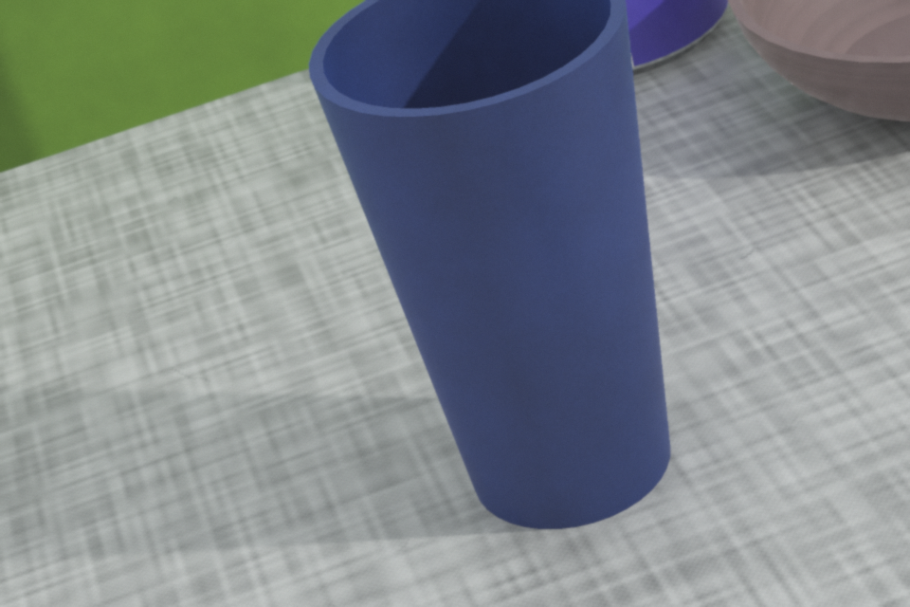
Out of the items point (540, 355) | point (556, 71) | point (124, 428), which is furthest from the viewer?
point (124, 428)

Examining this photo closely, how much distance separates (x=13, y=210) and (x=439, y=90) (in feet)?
0.753

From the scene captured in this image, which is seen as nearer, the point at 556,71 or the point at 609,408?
the point at 556,71

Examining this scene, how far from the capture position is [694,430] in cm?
51.9

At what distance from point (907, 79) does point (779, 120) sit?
62 millimetres

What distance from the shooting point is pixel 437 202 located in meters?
0.446

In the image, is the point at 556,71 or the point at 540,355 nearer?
the point at 556,71

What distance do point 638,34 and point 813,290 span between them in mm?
130

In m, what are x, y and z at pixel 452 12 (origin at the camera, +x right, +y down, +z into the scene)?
(-0.001, -0.063, 0.487)

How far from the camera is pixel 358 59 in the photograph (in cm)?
47.8

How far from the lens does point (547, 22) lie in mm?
483

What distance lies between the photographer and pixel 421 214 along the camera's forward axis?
45.0cm

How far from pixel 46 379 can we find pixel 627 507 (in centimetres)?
17.8

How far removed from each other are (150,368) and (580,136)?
0.189 m

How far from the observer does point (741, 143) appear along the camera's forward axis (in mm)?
619

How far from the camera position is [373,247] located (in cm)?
61.7

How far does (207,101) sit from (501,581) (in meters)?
0.482

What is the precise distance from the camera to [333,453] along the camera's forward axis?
54.2 centimetres

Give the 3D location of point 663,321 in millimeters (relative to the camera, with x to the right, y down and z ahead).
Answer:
(51, 5, 557)

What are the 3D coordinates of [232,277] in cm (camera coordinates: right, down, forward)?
(-6.1, -0.7, 62.1)

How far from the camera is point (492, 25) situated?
19.22 inches

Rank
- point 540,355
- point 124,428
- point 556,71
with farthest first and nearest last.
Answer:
1. point 124,428
2. point 540,355
3. point 556,71
